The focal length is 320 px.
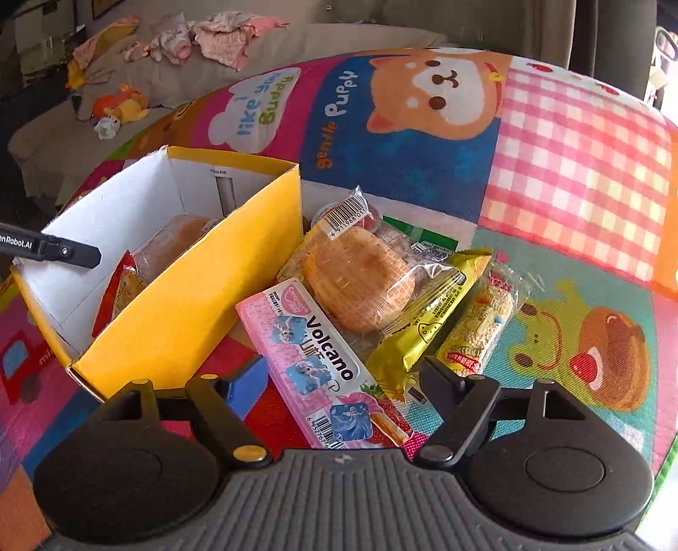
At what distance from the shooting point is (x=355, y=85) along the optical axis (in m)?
0.296

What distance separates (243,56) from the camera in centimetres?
88.2

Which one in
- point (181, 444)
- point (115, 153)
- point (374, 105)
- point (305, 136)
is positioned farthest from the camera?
point (115, 153)

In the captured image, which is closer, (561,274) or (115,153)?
(561,274)

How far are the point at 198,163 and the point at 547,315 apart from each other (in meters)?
0.319

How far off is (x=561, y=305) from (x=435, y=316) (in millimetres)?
122

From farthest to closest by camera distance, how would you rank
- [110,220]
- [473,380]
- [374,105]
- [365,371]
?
1. [374,105]
2. [110,220]
3. [365,371]
4. [473,380]

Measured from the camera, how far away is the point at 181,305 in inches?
6.02

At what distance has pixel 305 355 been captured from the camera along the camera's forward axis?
164 millimetres

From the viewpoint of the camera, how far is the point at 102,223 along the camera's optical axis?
0.210m

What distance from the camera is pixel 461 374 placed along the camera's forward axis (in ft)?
0.518

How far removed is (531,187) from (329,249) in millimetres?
197

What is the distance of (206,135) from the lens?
1.247 ft

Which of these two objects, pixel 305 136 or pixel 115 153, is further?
pixel 115 153

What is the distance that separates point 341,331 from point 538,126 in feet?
0.848

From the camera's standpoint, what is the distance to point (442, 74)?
26.4cm

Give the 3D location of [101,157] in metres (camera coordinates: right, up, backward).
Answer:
(-0.812, 0.431, -0.758)

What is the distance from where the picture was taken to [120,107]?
0.927m

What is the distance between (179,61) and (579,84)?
4.580 feet

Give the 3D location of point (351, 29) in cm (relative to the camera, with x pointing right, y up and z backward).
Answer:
(2.3, 80.2, -74.6)

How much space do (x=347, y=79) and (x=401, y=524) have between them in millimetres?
376

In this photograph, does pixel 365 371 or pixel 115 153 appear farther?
pixel 115 153

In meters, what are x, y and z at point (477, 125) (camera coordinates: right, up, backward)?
(0.126, 0.150, -0.250)
